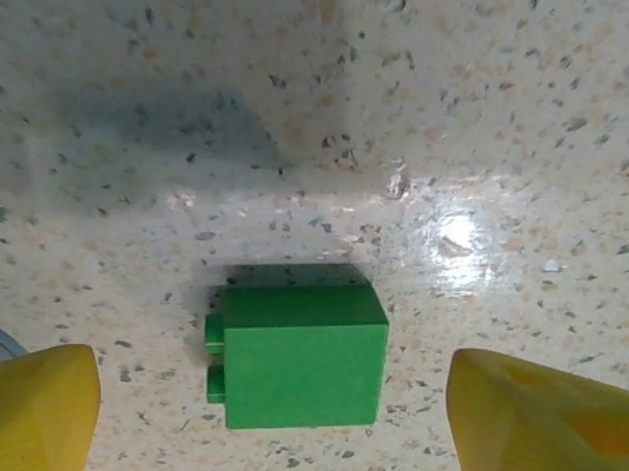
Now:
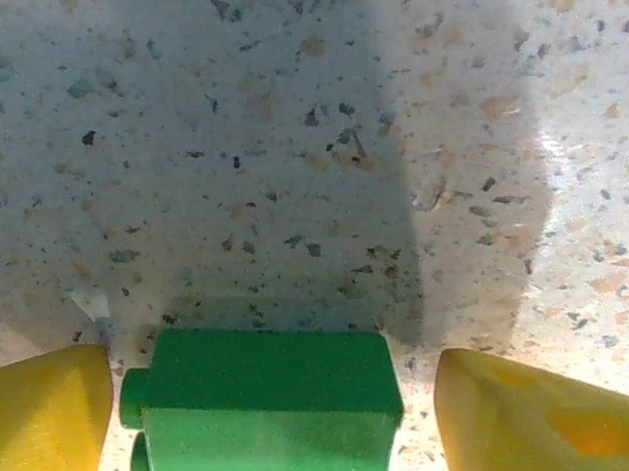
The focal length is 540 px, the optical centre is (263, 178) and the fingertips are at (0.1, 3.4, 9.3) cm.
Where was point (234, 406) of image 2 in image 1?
[284, 326]
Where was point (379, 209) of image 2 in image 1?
[367, 199]
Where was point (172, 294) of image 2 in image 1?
[234, 262]
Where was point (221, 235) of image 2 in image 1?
[269, 219]
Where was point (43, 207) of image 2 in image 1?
[157, 204]
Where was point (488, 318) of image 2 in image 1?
[439, 273]
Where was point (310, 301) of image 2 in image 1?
[324, 264]
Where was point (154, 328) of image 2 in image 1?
[220, 288]
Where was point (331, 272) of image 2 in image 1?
[338, 243]
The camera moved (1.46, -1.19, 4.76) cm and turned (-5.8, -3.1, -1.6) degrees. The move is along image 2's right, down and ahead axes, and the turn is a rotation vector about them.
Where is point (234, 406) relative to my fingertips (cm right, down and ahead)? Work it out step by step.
Same point in image 1: (284, 326)
Lens distortion: small
Corrected for the turn = (284, 326) rotated by (5.8, 3.1, 1.6) degrees = (309, 270)
Shift in y = 270 - 406 = -136 px
Pixels from centre = 270 - 178 = 92 px
Depth = (focal length * move down - pixels from centre * move ahead) / shift = (540 * (-1.19) - 92 * 4.76) / (-136) = (-642.6 - 437.92) / (-136) = -1080.52 / (-136) = 7.9 cm
Right of the camera = (x - centre x) * depth / focal length = (234 - 263) * 7.9 / 540 = -0.4 cm
Down from the camera = (y - centre y) * depth / focal length = (406 - 178) * 7.9 / 540 = 3.3 cm
Offset = (right, down, depth) - fingertips = (-0.4, 3.3, 7.9) - (0.1, 3.4, 9.3) = (-0.5, -0.1, -1.4) cm
Between the fingers? yes
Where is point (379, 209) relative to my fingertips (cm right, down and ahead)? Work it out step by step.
Same point in image 1: (367, 199)
Lens distortion: small
Corrected for the turn = (367, 199) rotated by (5.8, 3.1, 1.6) degrees = (398, 148)
Shift in y = 148 - 209 = -61 px
Pixels from centre = 148 - 178 = -30 px
Depth = (focal length * move down - pixels from centre * move ahead) / shift = (540 * (-1.19) - (-30) * 4.76) / (-61) = (-642.6 - (-142.8)) / (-61) = -499.8 / (-61) = 8.2 cm
Right of the camera = (x - centre x) * depth / focal length = (379 - 263) * 8.2 / 540 = 1.8 cm
Down from the camera = (y - centre y) * depth / focal length = (209 - 178) * 8.2 / 540 = 0.5 cm
Offset = (right, down, depth) - fingertips = (1.8, 0.5, 8.2) - (0.1, 3.4, 9.3) = (1.7, -2.9, -1.1) cm
Between the fingers? no
